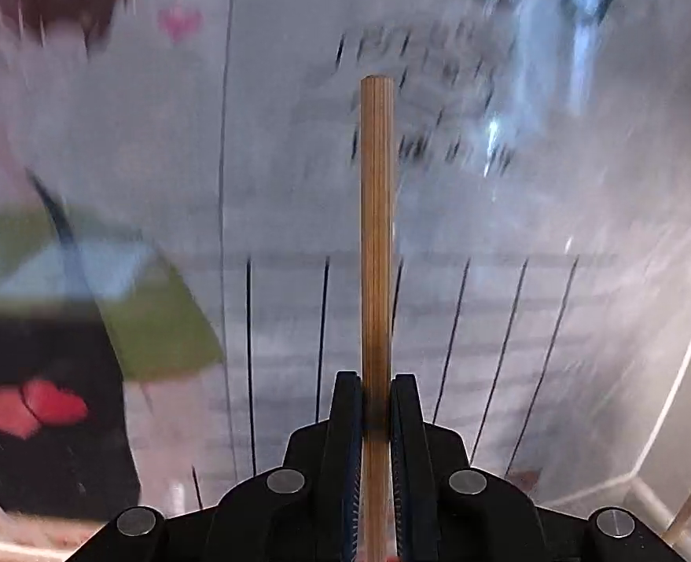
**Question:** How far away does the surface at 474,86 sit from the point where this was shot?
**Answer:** around 9.0in

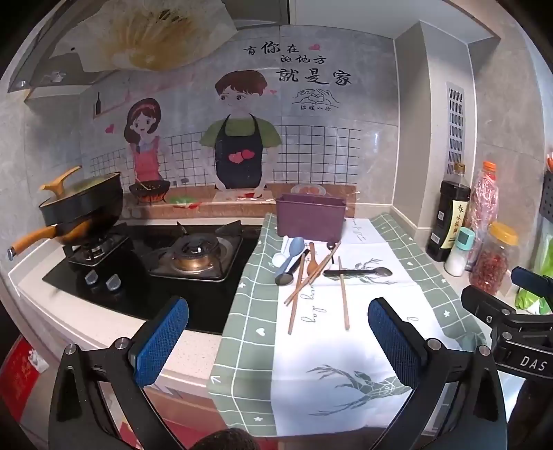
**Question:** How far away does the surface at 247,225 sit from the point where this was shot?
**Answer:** around 26.3in

